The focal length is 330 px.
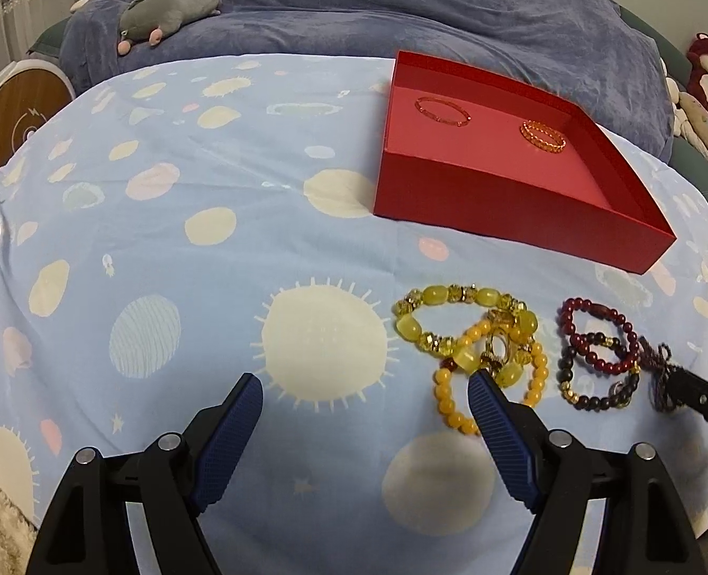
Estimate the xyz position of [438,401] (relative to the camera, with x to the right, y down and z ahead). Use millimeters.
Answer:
(39, 52, 140)

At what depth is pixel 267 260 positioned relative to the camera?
177 mm

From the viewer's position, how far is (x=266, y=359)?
0.145 meters

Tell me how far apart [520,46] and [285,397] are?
1332 millimetres

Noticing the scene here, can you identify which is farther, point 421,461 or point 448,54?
point 448,54

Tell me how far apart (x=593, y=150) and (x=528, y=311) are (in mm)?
265

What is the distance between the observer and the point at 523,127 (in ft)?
0.994

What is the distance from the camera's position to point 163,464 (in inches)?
2.43

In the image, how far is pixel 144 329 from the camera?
14.6 centimetres

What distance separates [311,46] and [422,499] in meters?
0.933

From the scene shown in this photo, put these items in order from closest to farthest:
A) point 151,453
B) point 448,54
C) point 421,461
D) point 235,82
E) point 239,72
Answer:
point 151,453, point 421,461, point 235,82, point 239,72, point 448,54

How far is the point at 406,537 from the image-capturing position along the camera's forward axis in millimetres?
104

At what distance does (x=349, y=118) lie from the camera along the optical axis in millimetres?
274

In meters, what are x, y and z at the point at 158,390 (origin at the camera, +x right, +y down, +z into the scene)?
(-0.093, 0.049, 0.130)

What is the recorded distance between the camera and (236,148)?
236 mm

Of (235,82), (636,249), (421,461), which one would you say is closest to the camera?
(421,461)

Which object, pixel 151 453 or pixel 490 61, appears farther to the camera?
pixel 490 61

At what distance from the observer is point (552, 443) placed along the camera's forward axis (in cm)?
6.8

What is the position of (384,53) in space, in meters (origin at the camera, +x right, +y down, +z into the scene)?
(0.077, -0.614, 0.691)

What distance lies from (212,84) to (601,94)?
113.4 cm

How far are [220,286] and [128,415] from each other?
84 mm

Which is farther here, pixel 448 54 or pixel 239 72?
pixel 448 54

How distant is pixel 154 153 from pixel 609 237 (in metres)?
0.370
